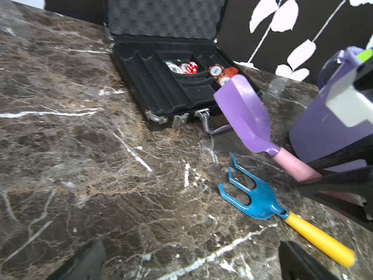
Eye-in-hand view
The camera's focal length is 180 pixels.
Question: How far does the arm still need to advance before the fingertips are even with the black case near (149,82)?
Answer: 11.4 inches

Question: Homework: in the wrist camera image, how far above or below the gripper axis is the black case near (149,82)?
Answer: up by 1.4 inches

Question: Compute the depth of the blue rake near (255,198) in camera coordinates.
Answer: 11.0 inches

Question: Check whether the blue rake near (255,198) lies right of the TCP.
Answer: yes

